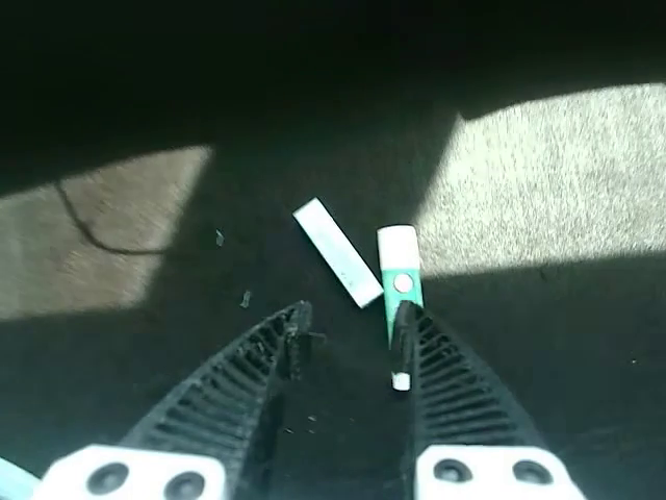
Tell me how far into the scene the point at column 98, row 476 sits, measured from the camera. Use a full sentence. The camera's distance to the point at column 98, row 476 comes out to 7.2cm.
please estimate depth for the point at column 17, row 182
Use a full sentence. The camera's distance to the point at column 17, row 182 comes out to 31.0cm.
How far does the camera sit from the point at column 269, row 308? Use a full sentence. From where the picture was taken, the point at column 269, row 308 is about 27.7cm away.
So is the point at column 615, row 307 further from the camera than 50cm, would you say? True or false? False
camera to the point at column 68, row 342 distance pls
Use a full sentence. The estimated depth of the point at column 68, row 342 from the camera is 29.1cm.
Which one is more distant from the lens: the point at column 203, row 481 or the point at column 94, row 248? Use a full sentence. Of the point at column 203, row 481 and the point at column 94, row 248, the one farther from the camera is the point at column 94, row 248.
